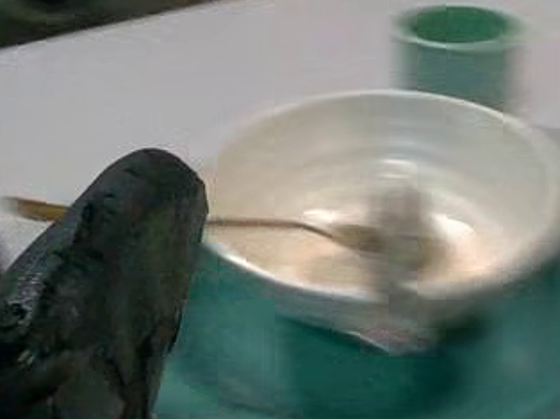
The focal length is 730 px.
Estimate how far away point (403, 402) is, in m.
0.276
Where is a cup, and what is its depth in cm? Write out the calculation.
Position in the image: (457, 49)
Endpoints: (401, 47), (514, 61)
Size in the image = √((514 − 401)² + (61 − 47)²) = 114 px
Physical size ≈ 6.7 cm
Depth = focal length × physical size / size in the image = 730 × 6.7 / 114 = 42.9 cm
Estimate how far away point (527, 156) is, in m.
0.326
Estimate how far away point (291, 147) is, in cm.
35.4
